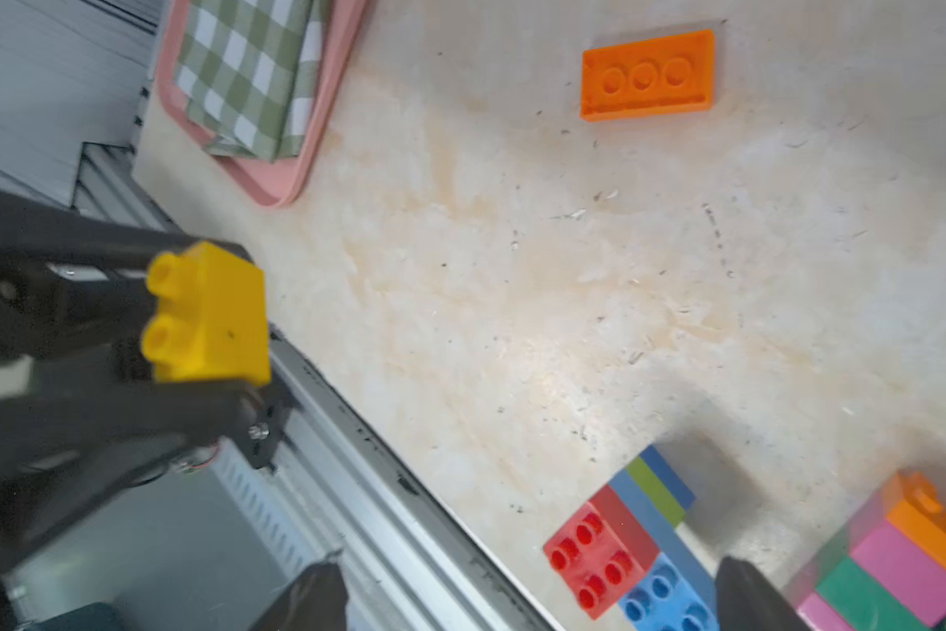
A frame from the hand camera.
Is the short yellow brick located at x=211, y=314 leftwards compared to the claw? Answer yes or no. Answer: yes
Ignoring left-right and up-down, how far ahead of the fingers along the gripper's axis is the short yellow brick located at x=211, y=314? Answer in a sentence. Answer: The approach-axis offset between the TCP and the short yellow brick located at x=211, y=314 is 3.9 cm.
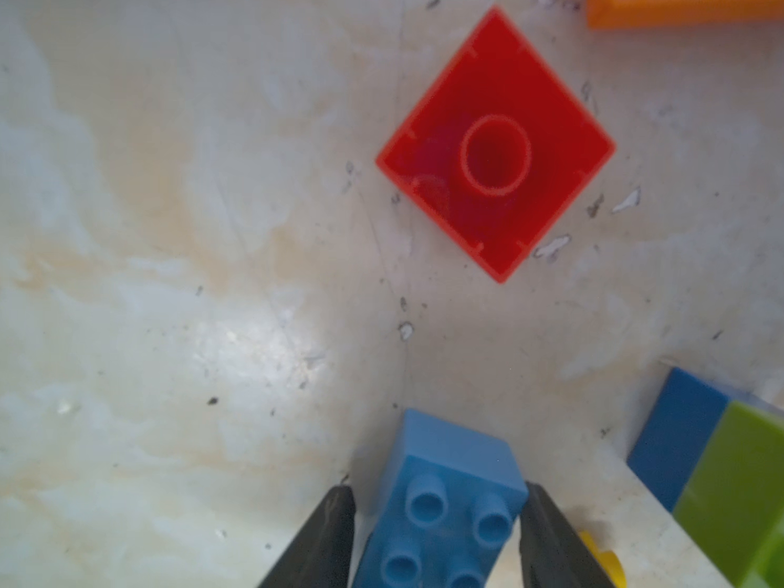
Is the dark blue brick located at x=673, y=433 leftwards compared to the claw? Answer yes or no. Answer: no
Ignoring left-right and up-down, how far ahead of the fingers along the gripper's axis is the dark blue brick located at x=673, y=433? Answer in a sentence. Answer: The approach-axis offset between the TCP and the dark blue brick located at x=673, y=433 is 0.7 cm.
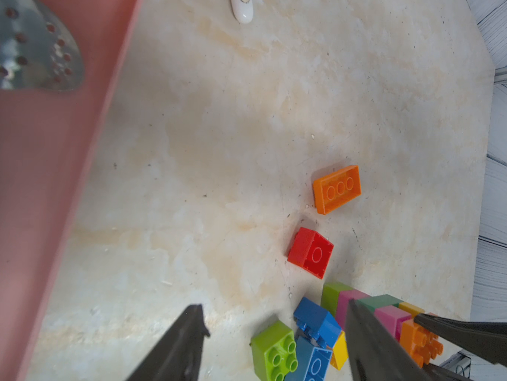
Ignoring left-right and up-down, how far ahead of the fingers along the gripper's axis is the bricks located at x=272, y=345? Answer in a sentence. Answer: The approach-axis offset between the TCP and the bricks located at x=272, y=345 is 5.6 cm.
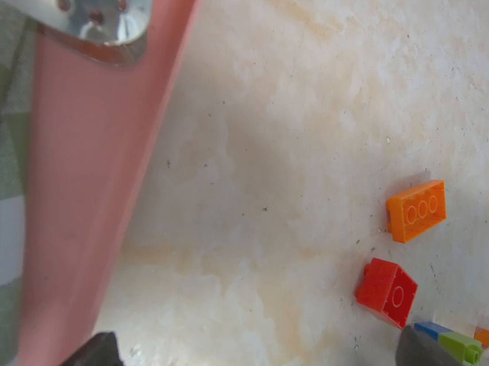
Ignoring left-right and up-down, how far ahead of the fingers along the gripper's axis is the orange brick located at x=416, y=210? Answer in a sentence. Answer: The approach-axis offset between the TCP and the orange brick located at x=416, y=210 is 12.7 cm.
